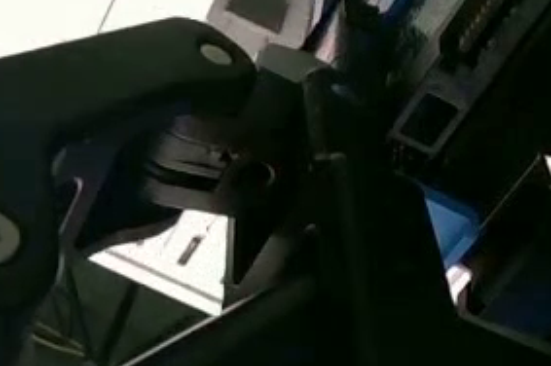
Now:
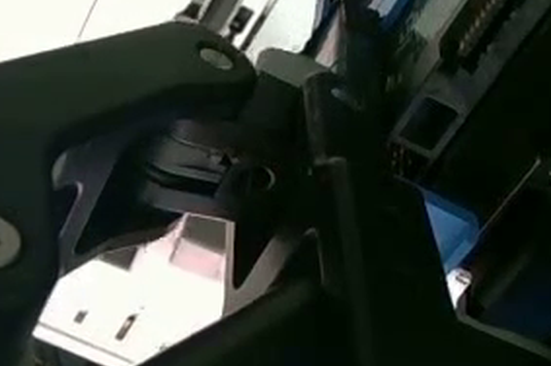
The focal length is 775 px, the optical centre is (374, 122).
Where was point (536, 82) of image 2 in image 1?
moved
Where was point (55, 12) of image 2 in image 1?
out of view
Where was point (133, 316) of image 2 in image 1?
[197, 237]
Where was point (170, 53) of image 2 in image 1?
on the gripper
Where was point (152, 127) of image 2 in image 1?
on the gripper
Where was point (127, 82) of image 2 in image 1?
on the gripper
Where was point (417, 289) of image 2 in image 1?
on the gripper
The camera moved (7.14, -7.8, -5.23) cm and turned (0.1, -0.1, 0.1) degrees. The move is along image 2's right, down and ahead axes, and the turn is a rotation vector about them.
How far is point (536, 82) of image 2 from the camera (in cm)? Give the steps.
In image 1: it moved, so can't triangulate
Depth ≈ 11.7 cm
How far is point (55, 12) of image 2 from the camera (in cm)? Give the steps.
In image 1: out of view, so can't triangulate
Depth ≈ 53.1 cm
